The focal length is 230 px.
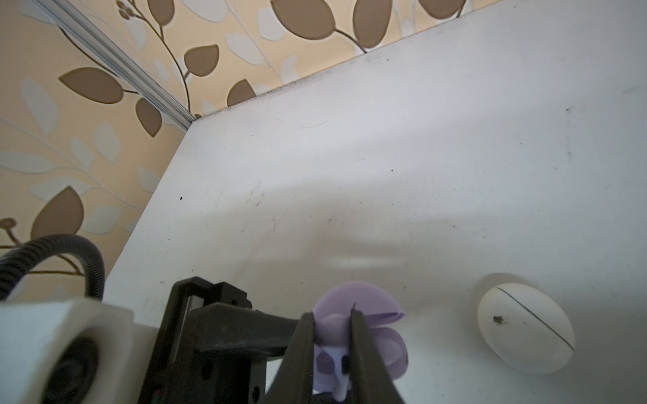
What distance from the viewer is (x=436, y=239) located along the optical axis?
0.698 ft

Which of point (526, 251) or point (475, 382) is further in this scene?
point (526, 251)

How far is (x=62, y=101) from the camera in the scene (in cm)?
43.5

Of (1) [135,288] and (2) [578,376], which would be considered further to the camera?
(1) [135,288]

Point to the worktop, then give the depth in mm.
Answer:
(385, 157), 284 mm

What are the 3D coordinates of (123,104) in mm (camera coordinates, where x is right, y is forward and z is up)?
(-481, 524, 199)

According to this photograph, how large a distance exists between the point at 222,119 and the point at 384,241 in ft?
1.60

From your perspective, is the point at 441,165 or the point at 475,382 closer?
the point at 475,382

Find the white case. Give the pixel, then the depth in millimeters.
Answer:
[525, 327], 145 millimeters

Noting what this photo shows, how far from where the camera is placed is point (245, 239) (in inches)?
12.37

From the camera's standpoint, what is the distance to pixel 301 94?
441mm

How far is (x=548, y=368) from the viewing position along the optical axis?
136mm

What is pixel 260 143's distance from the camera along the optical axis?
0.42 meters

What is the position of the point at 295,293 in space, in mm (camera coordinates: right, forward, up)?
(-39, 245, -99)

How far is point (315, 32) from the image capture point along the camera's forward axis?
430mm

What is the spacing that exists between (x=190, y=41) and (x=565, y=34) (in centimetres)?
61.3

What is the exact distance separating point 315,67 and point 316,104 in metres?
0.13

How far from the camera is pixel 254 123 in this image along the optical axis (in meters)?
0.46

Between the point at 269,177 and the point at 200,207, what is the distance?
0.14 m
